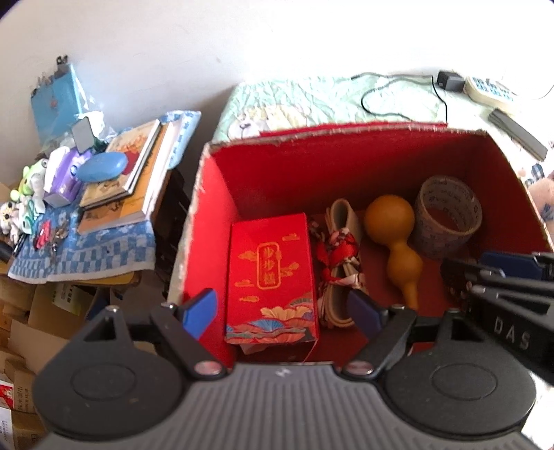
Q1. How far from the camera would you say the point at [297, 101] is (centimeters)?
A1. ~49.5 centimeters.

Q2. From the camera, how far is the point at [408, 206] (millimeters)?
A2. ~260 millimeters.

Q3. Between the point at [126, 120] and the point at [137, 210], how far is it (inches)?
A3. ~16.8 inches.

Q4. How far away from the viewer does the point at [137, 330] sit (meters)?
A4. ~0.083 meters.

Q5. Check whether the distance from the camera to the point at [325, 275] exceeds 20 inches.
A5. No.

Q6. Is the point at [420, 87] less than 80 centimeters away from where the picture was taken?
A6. Yes.

